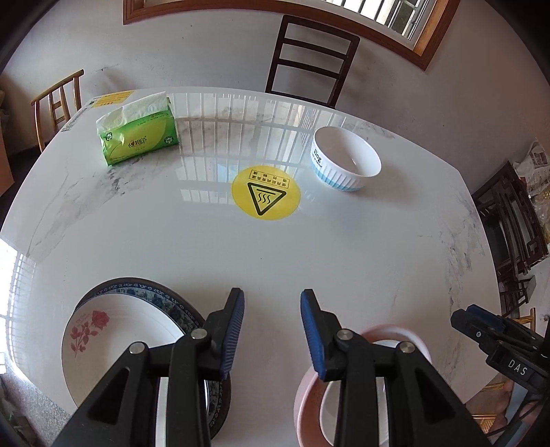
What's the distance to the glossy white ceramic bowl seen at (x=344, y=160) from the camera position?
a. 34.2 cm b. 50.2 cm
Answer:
a. 34.2 cm
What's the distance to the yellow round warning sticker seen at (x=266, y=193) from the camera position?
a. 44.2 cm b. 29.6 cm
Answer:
b. 29.6 cm
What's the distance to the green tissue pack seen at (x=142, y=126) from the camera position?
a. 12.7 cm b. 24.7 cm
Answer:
b. 24.7 cm
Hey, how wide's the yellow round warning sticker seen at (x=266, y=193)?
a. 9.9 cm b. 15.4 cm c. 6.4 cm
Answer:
a. 9.9 cm
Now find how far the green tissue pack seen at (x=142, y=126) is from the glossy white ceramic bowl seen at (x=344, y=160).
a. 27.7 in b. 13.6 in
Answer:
b. 13.6 in
